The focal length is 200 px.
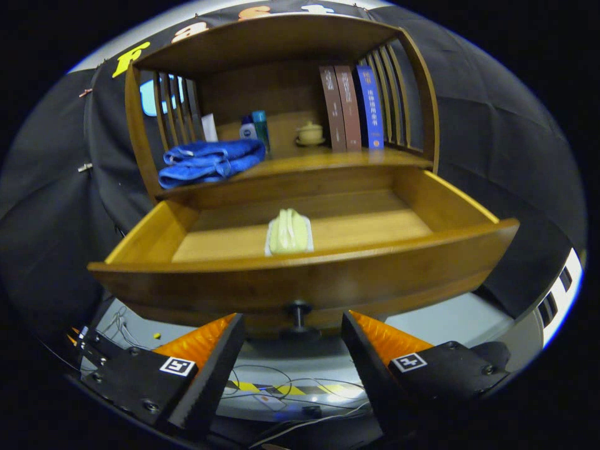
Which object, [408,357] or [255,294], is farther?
[255,294]

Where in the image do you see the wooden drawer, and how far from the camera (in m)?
(325, 284), 0.144 m

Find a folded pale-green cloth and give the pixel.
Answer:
(289,232)

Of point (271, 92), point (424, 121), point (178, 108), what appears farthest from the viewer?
point (271, 92)

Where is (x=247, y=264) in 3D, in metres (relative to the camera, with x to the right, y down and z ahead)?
(-0.036, 0.031, 0.134)

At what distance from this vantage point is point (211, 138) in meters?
0.493

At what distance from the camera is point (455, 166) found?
26.24 inches

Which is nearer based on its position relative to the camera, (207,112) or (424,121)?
(424,121)

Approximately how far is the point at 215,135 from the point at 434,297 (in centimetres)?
63.1

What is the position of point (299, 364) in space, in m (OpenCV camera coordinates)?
(0.003, 0.410, 0.411)

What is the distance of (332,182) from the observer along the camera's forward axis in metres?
0.435

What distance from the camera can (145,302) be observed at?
0.163m

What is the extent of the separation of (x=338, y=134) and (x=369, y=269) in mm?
419

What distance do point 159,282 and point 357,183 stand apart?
0.421 meters

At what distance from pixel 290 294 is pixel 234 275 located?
46 millimetres

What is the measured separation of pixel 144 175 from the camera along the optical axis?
28.9 centimetres

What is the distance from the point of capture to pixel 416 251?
13.2 centimetres

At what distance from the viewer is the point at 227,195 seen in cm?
44.1

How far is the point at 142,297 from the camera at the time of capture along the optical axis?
158 millimetres
